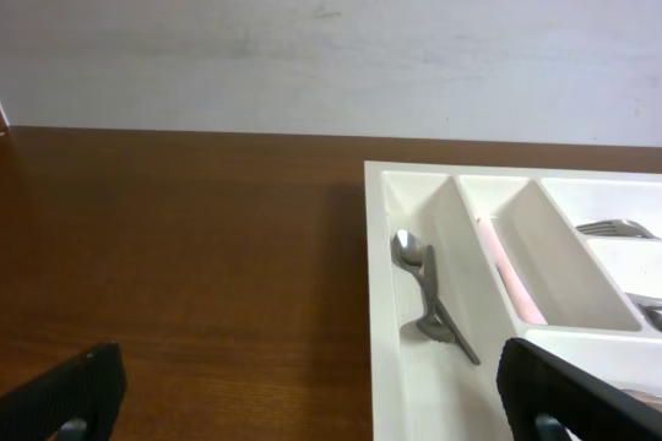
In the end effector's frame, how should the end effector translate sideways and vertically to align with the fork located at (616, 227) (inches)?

Go 12.2 in right and 4.4 in down.

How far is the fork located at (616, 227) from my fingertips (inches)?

17.3 in in a straight line.

